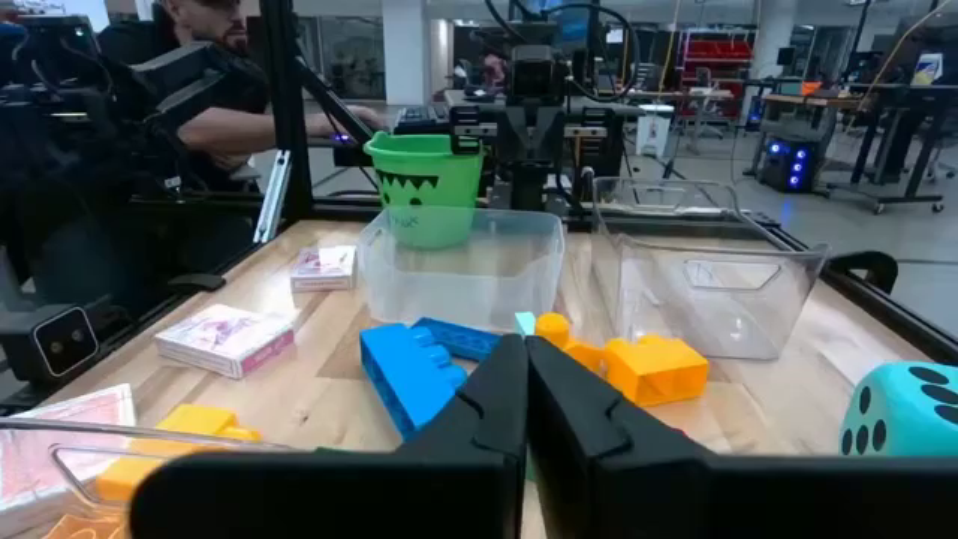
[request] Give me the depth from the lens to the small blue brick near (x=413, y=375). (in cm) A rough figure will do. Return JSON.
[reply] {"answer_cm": 35}
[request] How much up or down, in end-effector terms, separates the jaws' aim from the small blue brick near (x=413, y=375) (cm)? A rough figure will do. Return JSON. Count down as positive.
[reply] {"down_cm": 14}
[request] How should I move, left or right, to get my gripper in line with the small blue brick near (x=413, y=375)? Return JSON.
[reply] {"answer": "left"}
